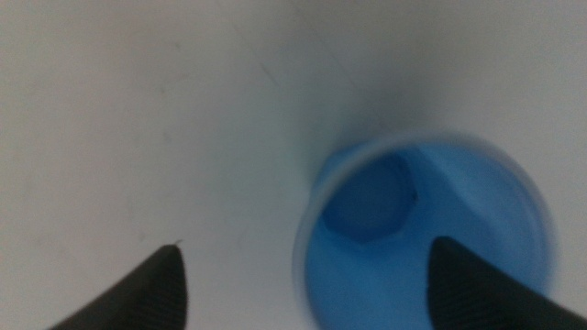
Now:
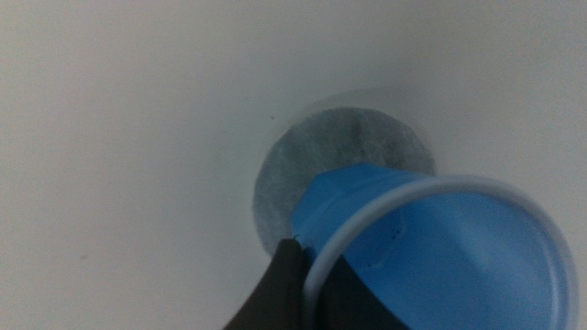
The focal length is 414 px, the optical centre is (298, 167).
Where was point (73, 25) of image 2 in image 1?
out of view
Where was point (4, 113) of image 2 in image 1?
out of view
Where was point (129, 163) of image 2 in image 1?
out of view
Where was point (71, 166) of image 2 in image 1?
out of view
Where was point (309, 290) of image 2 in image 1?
moved
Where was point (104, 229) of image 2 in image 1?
out of view
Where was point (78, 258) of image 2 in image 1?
out of view
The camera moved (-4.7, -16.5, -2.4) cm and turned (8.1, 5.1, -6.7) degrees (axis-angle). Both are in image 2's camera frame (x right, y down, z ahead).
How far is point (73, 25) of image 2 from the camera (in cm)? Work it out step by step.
Same point in image 1: out of view, so can't triangulate
Estimated depth ≈ 19.1 cm
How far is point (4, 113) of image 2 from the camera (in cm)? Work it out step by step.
Same point in image 1: out of view, so can't triangulate
Estimated depth ≈ 19.0 cm
